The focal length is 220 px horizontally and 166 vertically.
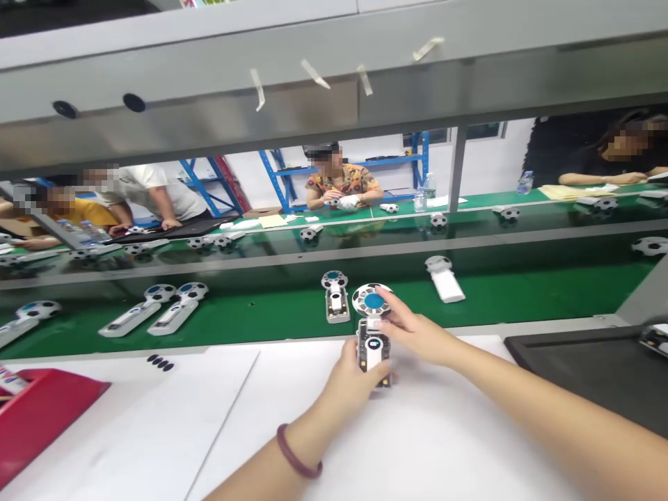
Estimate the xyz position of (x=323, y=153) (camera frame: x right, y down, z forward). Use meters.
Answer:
(-0.055, -0.712, 1.236)

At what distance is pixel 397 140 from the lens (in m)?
2.879

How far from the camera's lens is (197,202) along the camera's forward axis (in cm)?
203.2

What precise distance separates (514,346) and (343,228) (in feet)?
3.635

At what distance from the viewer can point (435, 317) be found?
45.5cm

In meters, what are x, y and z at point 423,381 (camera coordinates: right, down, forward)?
(0.129, 0.250, 0.299)

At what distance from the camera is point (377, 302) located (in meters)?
0.301

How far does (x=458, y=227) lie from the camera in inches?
42.11

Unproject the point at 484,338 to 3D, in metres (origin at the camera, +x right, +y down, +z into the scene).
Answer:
(0.250, 0.194, 0.332)

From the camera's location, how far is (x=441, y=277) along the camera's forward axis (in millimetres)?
468

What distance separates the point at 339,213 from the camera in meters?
1.358

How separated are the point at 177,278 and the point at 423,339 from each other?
2307mm

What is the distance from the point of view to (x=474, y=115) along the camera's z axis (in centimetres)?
74.8

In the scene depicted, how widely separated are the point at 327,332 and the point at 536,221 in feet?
5.690

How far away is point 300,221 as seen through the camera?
1.325 meters
